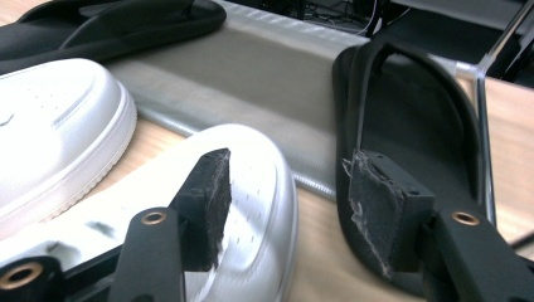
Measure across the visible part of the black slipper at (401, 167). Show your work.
Actual size: about 9.3 cm
Edges: (337, 169), (482, 165)
Apparent size = sqrt((482 - 337)^2 + (169 - 165)^2) = 145 px
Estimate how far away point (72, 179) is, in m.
0.174
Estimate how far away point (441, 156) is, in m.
0.201
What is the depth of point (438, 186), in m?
0.179
